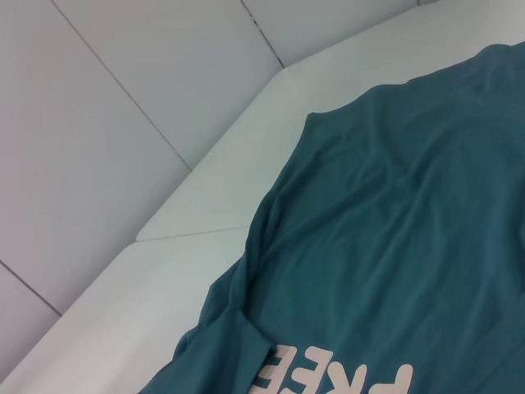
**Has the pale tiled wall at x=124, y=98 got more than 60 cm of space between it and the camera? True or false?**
true

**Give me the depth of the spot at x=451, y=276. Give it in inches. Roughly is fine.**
The depth is 15 in.

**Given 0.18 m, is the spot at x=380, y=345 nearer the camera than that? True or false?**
false

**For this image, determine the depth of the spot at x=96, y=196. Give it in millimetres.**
I'd estimate 947 mm.

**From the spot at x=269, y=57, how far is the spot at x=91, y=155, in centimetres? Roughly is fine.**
Best guess: 53 cm.

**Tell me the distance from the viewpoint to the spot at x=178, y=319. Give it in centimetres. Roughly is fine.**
60 cm.

